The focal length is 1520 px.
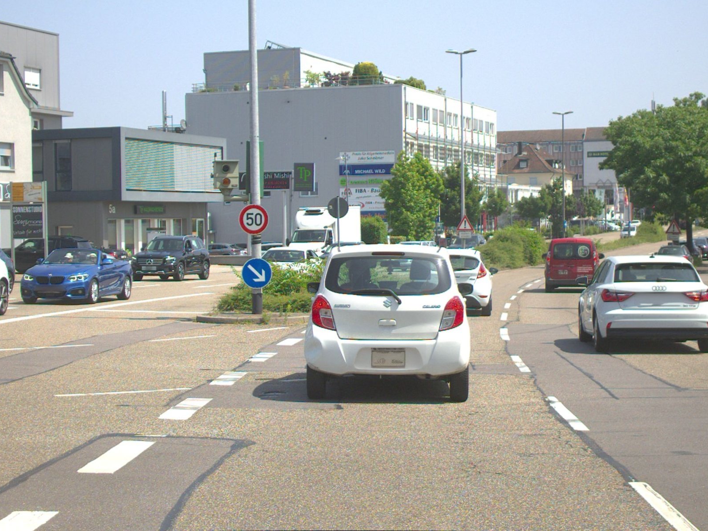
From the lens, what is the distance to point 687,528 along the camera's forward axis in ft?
27.6

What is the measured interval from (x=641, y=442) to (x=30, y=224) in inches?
2004

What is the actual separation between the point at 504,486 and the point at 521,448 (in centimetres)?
178

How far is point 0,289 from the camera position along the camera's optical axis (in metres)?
30.0

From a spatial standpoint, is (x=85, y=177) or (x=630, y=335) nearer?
(x=630, y=335)

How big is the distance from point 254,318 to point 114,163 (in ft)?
165

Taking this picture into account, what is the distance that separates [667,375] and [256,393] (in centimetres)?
543

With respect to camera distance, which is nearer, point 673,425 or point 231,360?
point 673,425

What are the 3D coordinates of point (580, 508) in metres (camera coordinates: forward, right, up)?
(8.96, 1.34, -1.42)

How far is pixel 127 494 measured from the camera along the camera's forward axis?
930 centimetres

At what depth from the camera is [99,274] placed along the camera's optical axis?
119 ft

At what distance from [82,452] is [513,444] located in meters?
3.30

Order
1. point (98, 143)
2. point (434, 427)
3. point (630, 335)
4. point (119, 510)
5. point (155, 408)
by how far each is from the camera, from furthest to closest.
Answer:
1. point (98, 143)
2. point (630, 335)
3. point (155, 408)
4. point (434, 427)
5. point (119, 510)

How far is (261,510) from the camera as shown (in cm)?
889

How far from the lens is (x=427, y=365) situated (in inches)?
551

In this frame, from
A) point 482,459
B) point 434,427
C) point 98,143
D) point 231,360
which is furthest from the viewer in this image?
point 98,143

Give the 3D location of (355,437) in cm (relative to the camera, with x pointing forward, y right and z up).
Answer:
(1211, 1, -136)

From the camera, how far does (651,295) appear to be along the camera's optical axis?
21.0 meters

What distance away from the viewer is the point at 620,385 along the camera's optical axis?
17.0 meters

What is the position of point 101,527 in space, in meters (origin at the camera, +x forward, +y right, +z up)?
(8.25, -1.37, -1.42)

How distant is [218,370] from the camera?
18.2 meters

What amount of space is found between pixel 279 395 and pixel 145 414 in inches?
99.8
